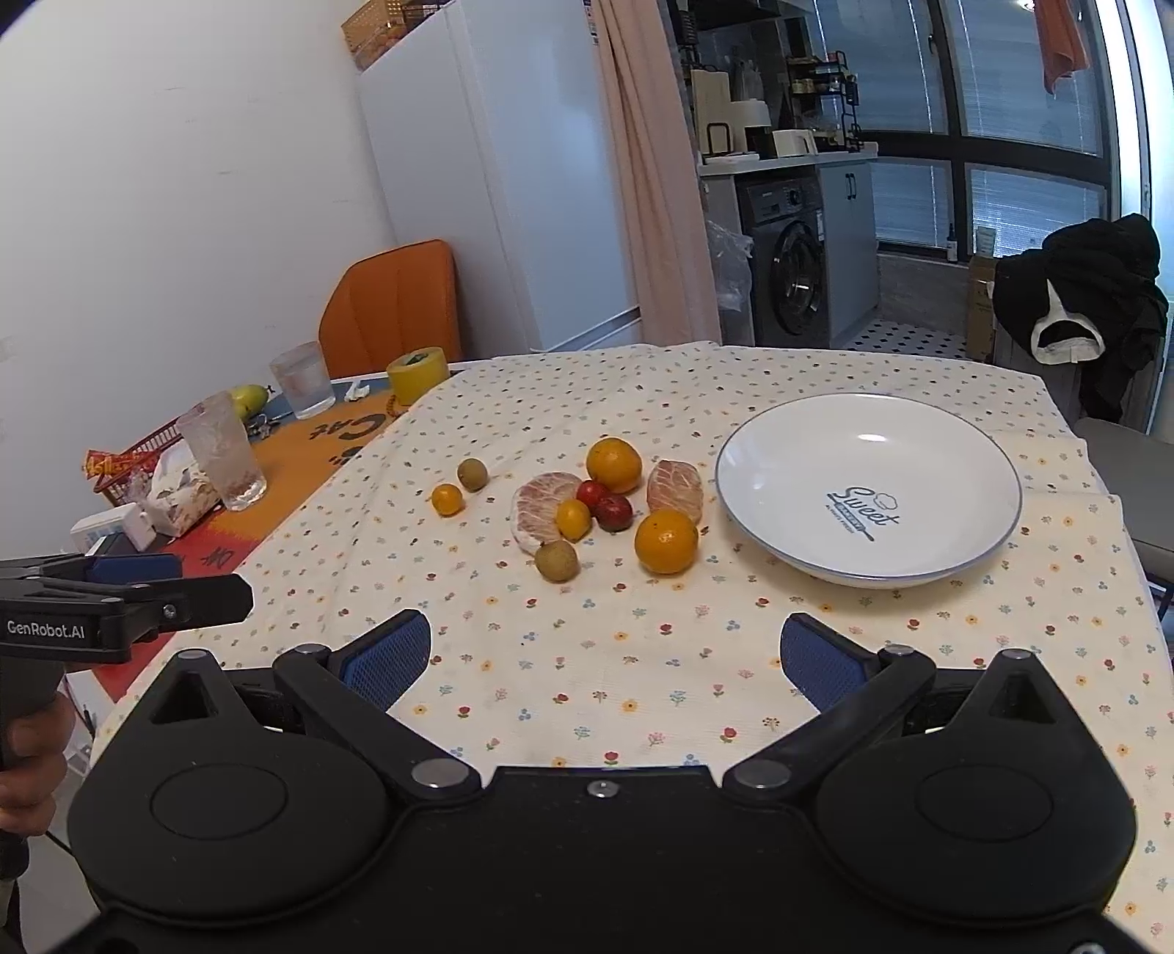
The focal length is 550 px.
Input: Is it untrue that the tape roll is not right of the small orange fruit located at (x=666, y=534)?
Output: No
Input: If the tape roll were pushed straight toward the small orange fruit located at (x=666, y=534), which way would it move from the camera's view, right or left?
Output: Right
